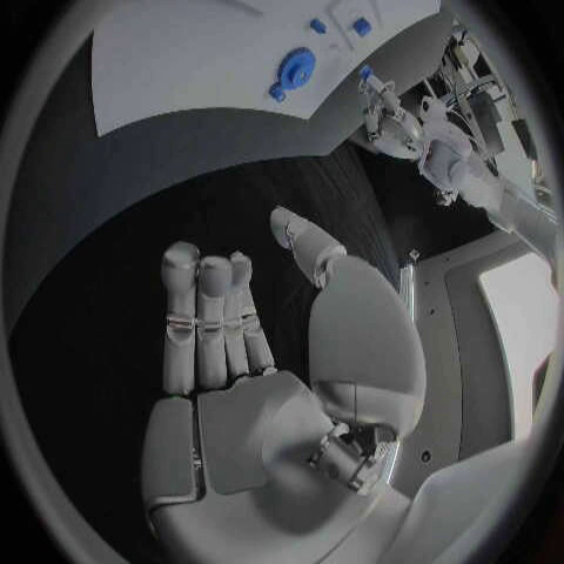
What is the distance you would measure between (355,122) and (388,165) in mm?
2748

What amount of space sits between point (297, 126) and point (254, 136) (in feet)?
0.440

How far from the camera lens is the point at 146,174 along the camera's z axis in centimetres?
16.5

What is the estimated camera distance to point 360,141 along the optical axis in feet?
3.789

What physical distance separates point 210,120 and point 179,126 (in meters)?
0.049

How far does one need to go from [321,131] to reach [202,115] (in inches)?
16.43

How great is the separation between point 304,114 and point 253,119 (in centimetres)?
14.5

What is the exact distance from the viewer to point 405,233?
250.8 cm

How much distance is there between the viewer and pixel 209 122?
175mm

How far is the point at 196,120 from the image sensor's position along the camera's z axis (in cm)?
15.6

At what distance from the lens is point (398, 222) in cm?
248.7

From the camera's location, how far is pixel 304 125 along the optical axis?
0.338 metres

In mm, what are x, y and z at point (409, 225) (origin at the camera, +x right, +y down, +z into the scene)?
(2651, -910, 2437)

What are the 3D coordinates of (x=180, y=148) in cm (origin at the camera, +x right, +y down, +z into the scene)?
(-14.5, -16.0, 17.9)

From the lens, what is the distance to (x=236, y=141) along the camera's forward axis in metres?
0.257

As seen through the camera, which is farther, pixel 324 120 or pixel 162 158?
pixel 324 120

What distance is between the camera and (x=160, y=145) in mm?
146

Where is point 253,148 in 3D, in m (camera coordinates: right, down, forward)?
(-0.055, -0.247, 0.316)

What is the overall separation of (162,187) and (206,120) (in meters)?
0.121
